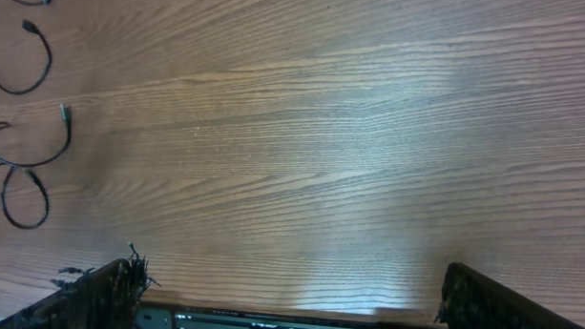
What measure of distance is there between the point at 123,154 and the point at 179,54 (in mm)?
197

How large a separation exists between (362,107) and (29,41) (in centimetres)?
64.4

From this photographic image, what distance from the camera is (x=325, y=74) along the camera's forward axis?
425 mm

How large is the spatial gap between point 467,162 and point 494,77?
0.346ft

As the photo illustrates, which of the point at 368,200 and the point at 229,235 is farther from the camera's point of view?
the point at 229,235

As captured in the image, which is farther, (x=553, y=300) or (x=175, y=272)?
(x=175, y=272)

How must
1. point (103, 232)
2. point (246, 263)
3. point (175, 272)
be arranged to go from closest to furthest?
point (246, 263) < point (175, 272) < point (103, 232)

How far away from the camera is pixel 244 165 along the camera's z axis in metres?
0.465

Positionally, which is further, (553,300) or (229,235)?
(229,235)

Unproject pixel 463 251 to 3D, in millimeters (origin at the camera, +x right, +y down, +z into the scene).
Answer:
(211, 107, 380)

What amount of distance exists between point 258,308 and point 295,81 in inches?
13.37

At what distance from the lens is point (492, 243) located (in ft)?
1.215

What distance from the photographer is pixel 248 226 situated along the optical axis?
46.6 cm

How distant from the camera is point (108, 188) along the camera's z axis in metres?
0.543

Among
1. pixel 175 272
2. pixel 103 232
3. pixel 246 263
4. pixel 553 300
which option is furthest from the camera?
pixel 103 232

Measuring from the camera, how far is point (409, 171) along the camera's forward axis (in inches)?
15.59

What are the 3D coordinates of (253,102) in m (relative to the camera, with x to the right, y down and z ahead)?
(-0.058, -0.091, 0.457)

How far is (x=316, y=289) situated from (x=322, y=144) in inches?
8.06

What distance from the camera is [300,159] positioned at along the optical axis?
439mm

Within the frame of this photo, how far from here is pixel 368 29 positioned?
1.332 ft

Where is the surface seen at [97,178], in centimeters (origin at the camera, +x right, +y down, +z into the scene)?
(-34.7, 2.6, 55.0)

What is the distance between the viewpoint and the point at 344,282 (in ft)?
1.395

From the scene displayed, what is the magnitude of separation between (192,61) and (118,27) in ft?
0.537
